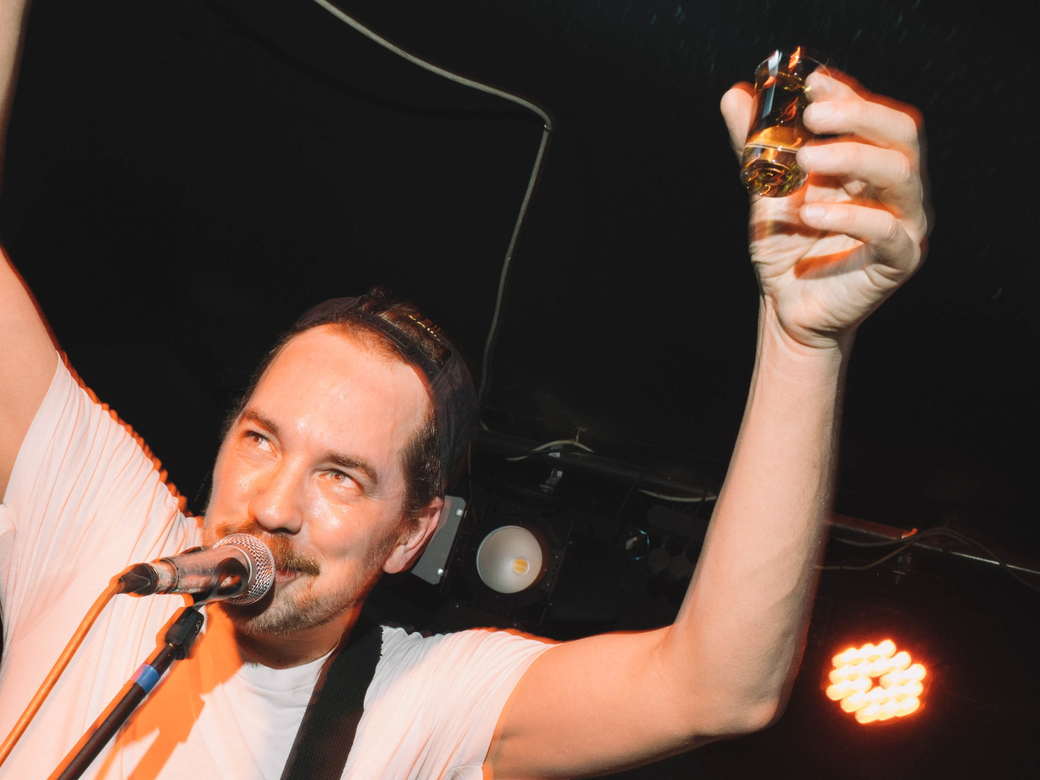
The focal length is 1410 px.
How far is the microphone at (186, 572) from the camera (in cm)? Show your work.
Edges: (122, 572), (274, 585)
Real span parallel to the image plane ≈ 10.2 cm
Span in the image = sqrt((274 - 122)^2 + (585 - 572)^2) = 153 px
Depth = focal length * real span / span in the image = 1410 * 10.2 / 153 = 94.0 cm
